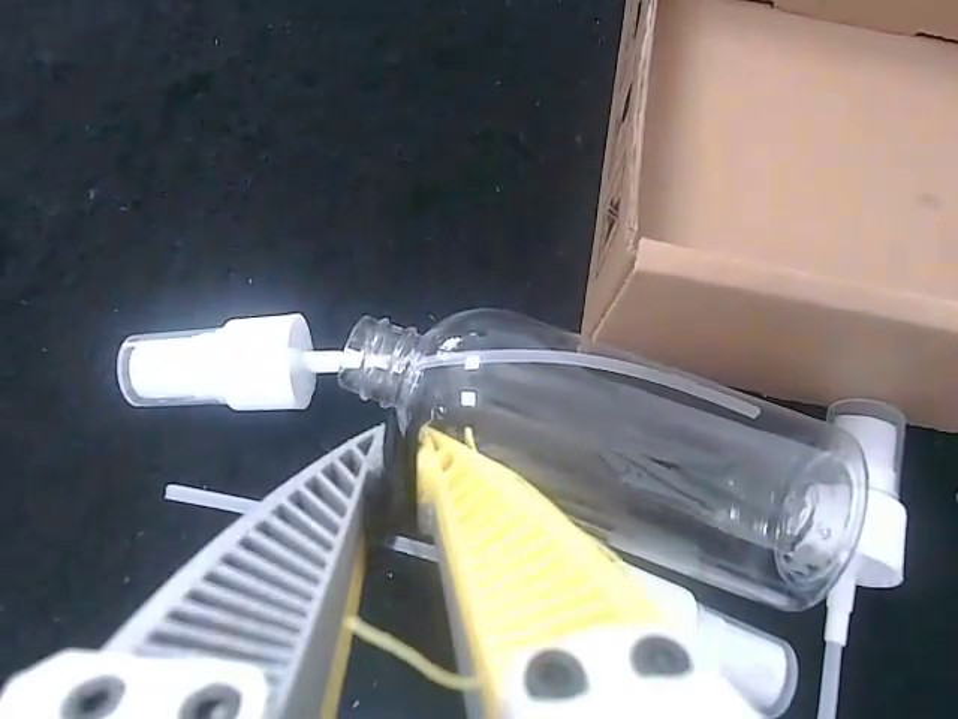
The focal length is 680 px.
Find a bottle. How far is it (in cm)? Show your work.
Pixel: (707, 480)
Endpoints: (344, 354), (858, 535)
Size in the image = √((858 − 344)² + (535 − 354)²) = 545 px
Actual size ≈ 11.4 cm
Depth = focal length × actual size / size in the image = 680 × 11.4 / 545 = 14.2 cm
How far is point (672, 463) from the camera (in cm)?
14.7
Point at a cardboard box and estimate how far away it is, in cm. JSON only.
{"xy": [776, 247], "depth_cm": 21.1}
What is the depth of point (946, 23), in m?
0.23
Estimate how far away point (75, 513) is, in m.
0.18
